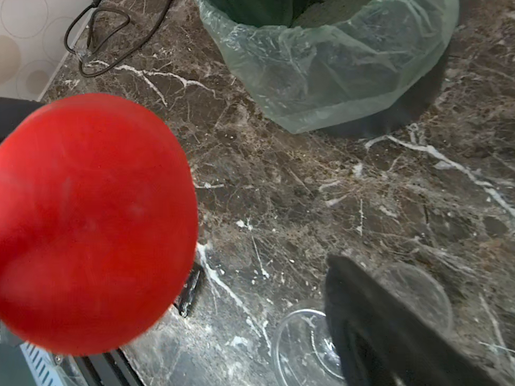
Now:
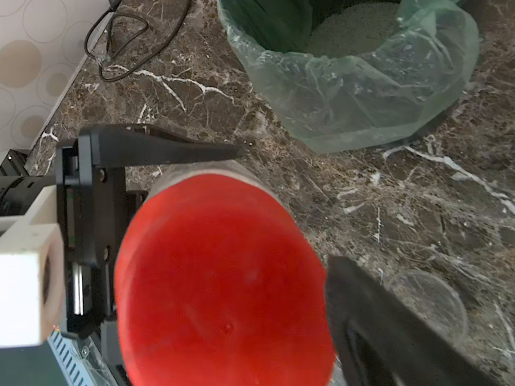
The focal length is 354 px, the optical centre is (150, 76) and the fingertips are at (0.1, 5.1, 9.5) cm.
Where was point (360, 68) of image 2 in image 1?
[334, 37]
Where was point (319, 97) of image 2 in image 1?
[293, 71]
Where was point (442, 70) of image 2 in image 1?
[420, 33]
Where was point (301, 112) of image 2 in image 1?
[274, 88]
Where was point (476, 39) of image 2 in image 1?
[457, 6]
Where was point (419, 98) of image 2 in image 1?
[397, 65]
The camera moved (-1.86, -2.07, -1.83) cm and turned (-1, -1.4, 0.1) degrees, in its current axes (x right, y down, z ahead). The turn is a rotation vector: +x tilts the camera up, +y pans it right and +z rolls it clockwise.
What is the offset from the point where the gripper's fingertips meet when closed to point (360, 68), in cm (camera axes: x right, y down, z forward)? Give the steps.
Same point in image 1: (334, 37)
Lens distortion: small
Corrected for the turn = (334, 37) rotated by (1, 1.4, -0.1) degrees = (345, 30)
Parallax in y = 30 − 68 = -38 px
Pixels from centre = 30 − 76 = -46 px
Depth = (focal length × move down − pixels from centre × move ahead) ÷ parallax = (354 × (-2.07) − (-46) × (-1.83)) ÷ (-38) = (-732.78 − 84.18) ÷ (-38) = -816.96 ÷ (-38) = 21.5 cm
Right of the camera = (x − centre x) × depth ÷ focal length = (360 − 150) × 21.5 ÷ 354 = 12.8 cm
Down from the camera = (y − centre y) × depth ÷ focal length = (68 − 76) × 21.5 ÷ 354 = -0.5 cm
Offset = (right, down, depth) − fingertips = (12.8, -0.5, 21.5) − (0.1, 5.1, 9.5) = (12.7, -5.6, 12.0) cm
Between the fingers? no
